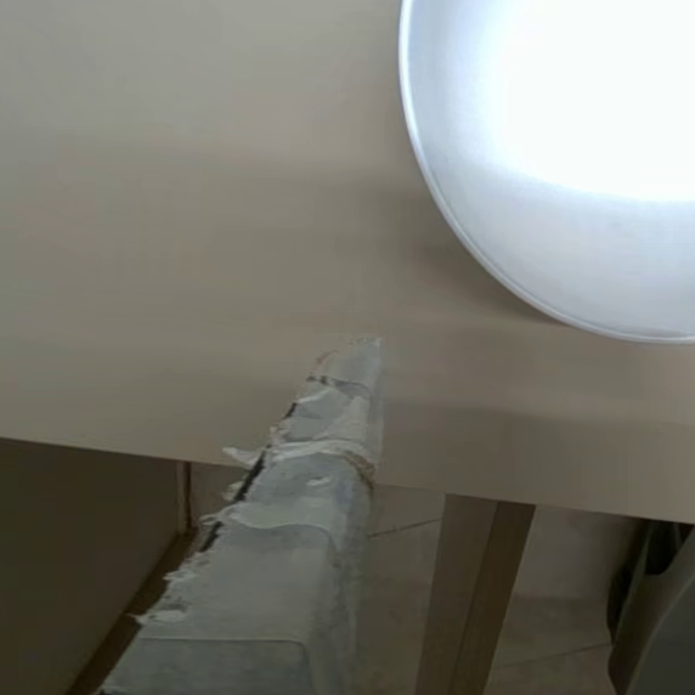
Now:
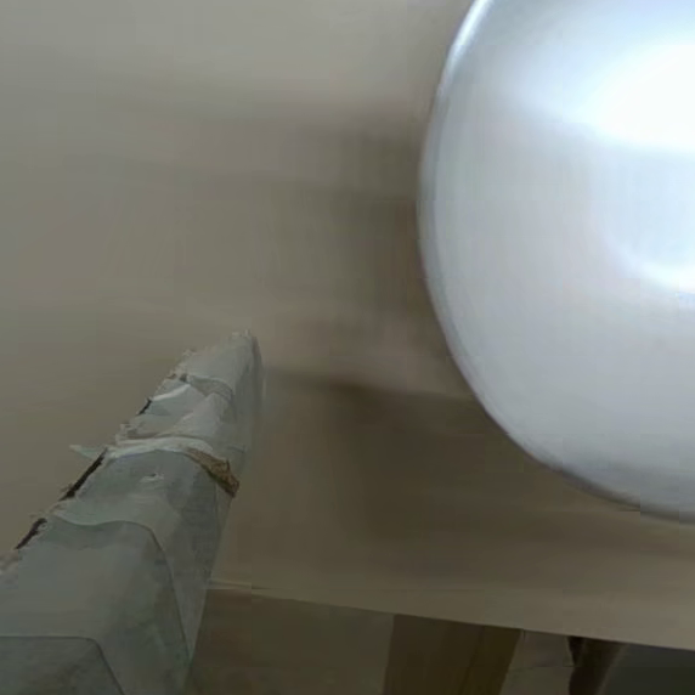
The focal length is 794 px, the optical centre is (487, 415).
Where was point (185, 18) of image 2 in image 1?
out of view
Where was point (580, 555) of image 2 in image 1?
[569, 431]
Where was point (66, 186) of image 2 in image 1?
[120, 105]
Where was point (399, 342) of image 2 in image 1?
[401, 234]
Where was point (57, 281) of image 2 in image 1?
[114, 189]
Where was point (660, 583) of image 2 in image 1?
[643, 457]
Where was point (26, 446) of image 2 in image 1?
[89, 338]
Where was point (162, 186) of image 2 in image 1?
[198, 102]
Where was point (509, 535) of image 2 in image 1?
[505, 412]
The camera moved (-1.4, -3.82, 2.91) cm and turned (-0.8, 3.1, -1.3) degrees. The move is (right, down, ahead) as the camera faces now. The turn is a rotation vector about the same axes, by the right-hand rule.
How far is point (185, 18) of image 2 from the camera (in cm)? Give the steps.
Same point in image 1: out of view, so can't triangulate
Depth by eye ~ 16.7 cm
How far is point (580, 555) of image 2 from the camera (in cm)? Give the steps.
Same point in image 1: (569, 431)
Lens distortion: small
Without the rotation = (569, 431) rotated by (0.8, -3.1, 1.3) degrees = (526, 421)
Shift in y = 421 - 555 = -134 px
Pixels from centre = 421 - 415 = 6 px
Depth = (focal length * move down - pixels from centre * move ahead) / shift = (794 * (-3.82) - 6 * 2.91) / (-134) = (-3033.08 - 17.46) / (-134) = -3050.54 / (-134) = 22.8 cm
